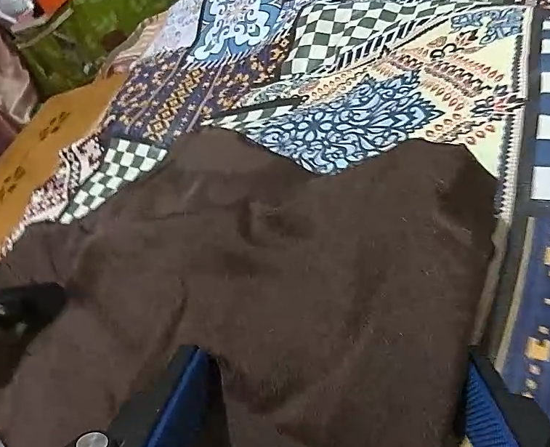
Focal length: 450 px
Which is nearest the camera out of the spot at pixel (317, 65) and the point located at (49, 156)?
spot at pixel (317, 65)
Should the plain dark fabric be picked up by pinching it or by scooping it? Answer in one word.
Pinching
Which of the spot at pixel (317, 432) and the spot at pixel (516, 432) is at the greater distance from the camera?
spot at pixel (317, 432)
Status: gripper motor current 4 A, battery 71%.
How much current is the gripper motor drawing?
The gripper motor is drawing 4 A.
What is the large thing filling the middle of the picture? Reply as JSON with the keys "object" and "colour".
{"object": "piece of cloth", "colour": "dark brown"}
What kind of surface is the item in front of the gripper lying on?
It is lying on a colourful patterned fabric with checks and floral designs.
what is distance of the spot at pixel (357, 271) to the camera
(in centimetres)
13.5
